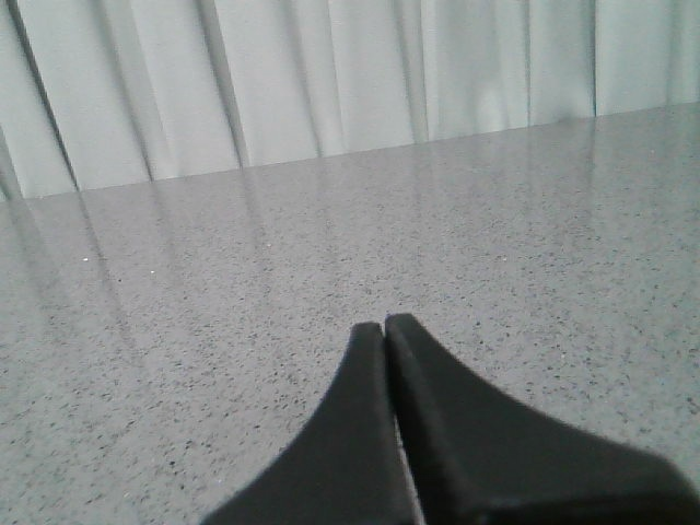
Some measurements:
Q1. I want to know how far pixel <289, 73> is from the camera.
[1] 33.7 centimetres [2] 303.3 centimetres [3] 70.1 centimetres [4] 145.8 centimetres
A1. [3] 70.1 centimetres

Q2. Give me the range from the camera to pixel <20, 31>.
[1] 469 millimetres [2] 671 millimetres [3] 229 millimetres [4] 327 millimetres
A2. [2] 671 millimetres

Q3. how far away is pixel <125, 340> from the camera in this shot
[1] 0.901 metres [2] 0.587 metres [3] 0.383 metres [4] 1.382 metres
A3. [3] 0.383 metres

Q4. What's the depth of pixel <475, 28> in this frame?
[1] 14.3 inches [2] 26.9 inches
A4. [2] 26.9 inches

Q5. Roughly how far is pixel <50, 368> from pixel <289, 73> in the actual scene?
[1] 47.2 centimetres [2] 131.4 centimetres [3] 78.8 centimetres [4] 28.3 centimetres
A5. [1] 47.2 centimetres

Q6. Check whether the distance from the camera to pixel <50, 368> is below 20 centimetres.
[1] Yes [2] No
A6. [2] No

